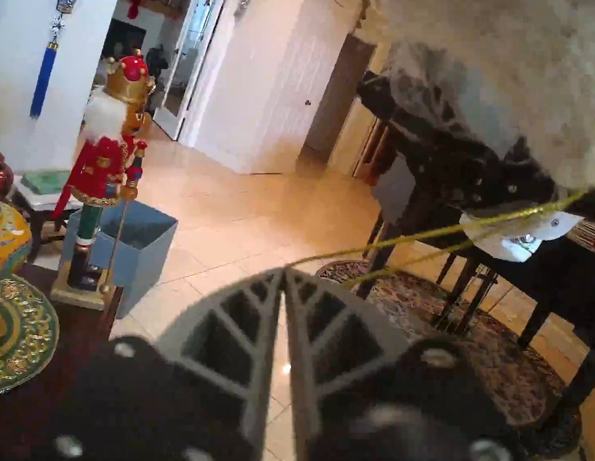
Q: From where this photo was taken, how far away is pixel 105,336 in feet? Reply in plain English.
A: Estimated at 1.8 ft.
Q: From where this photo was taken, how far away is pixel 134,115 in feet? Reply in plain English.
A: Estimated at 1.6 ft.
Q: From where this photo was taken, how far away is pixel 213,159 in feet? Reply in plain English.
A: Estimated at 13.4 ft.
